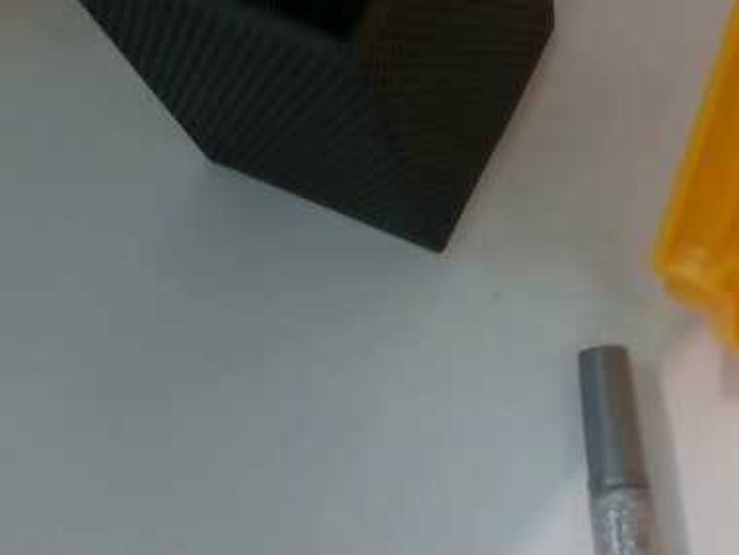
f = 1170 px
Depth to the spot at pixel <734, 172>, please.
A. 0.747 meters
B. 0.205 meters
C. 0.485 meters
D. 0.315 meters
B.
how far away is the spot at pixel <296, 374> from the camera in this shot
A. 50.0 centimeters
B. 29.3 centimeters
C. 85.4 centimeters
B.
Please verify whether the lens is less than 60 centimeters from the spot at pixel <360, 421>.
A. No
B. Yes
B.
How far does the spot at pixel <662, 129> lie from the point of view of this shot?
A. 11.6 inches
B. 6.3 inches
A.
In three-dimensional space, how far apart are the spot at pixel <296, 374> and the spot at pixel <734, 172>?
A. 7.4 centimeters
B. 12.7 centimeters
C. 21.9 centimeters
B.
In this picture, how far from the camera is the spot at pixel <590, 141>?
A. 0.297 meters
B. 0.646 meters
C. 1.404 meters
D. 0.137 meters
A.
